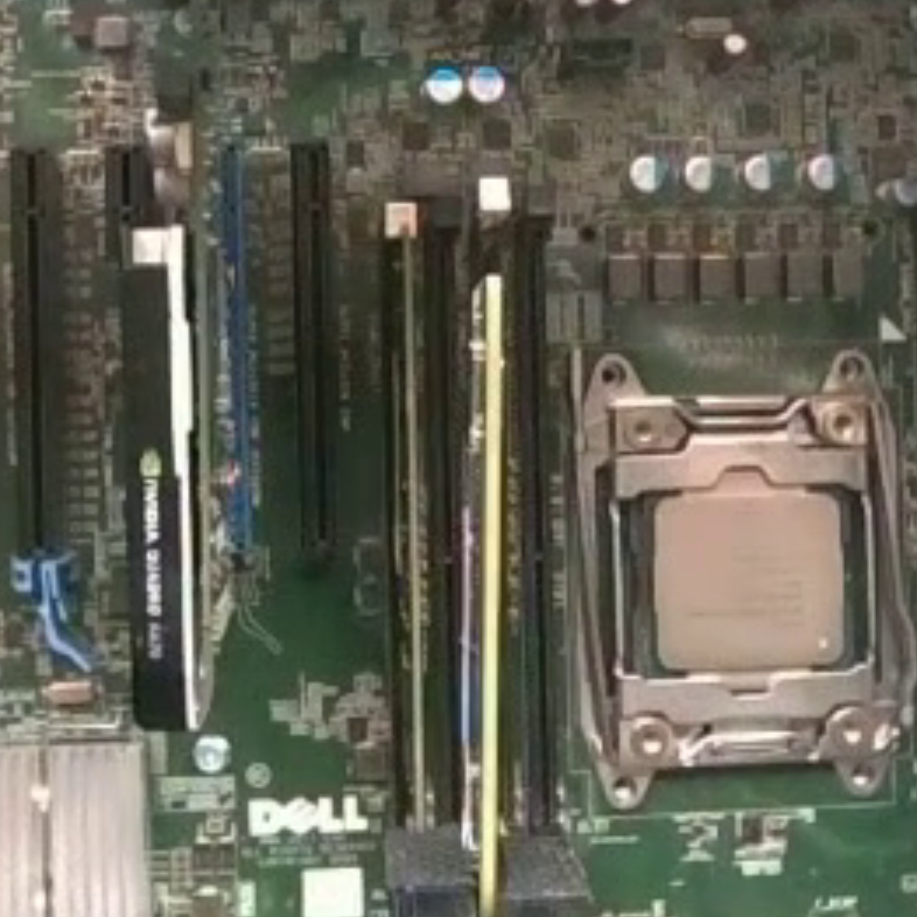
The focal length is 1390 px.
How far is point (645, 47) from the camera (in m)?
0.319
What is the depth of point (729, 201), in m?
0.319
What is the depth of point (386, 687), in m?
0.313
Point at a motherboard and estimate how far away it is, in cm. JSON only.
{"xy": [306, 414], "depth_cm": 30.4}
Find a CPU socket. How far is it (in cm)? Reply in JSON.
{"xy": [750, 635], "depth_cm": 31.1}
